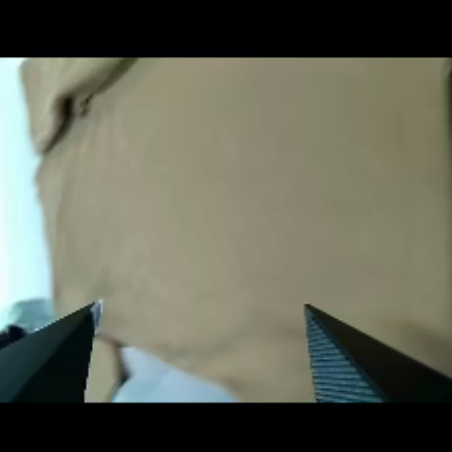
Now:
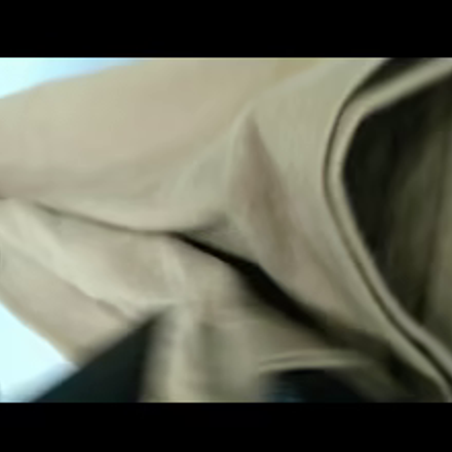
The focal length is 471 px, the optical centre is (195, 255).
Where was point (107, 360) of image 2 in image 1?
on the gripper
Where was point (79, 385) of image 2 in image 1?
on the gripper
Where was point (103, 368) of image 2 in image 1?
on the gripper
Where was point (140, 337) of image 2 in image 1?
on the gripper
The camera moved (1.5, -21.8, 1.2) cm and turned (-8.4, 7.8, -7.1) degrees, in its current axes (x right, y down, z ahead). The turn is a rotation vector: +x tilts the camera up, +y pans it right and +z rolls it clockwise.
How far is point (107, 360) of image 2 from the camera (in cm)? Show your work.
Same point in image 1: it moves with the camera, so can't triangulate
Depth ≈ 14.1 cm
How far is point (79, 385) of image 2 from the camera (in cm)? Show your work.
Same point in image 1: it moves with the camera, so can't triangulate
Depth ≈ 12.7 cm
